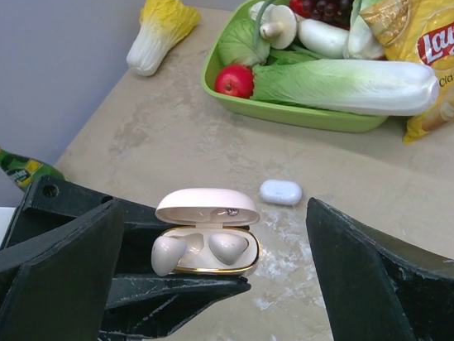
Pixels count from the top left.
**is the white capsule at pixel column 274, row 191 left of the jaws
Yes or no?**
no

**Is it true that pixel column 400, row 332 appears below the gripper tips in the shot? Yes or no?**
yes

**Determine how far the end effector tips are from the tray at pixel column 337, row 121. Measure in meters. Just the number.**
0.422

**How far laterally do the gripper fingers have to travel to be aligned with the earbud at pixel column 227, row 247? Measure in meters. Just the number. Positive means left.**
-0.007

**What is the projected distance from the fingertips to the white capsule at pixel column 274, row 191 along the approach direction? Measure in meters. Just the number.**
0.220

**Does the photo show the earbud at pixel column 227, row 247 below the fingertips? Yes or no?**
yes

